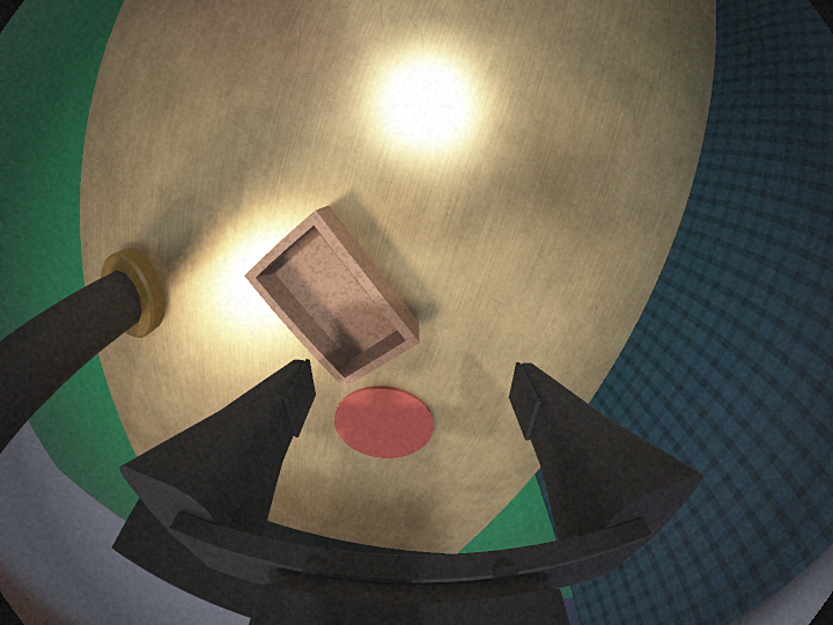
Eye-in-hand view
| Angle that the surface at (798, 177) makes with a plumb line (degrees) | 0 |
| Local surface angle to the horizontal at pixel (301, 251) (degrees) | 1 |
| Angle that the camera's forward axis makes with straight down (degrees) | 25 |
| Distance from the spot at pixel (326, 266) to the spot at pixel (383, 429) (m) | 0.17 |
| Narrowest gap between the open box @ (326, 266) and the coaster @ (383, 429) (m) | 0.03 |
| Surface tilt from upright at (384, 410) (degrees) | 90 |
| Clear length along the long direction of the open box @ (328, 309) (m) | 0.10 |
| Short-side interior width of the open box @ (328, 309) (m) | 0.06 |
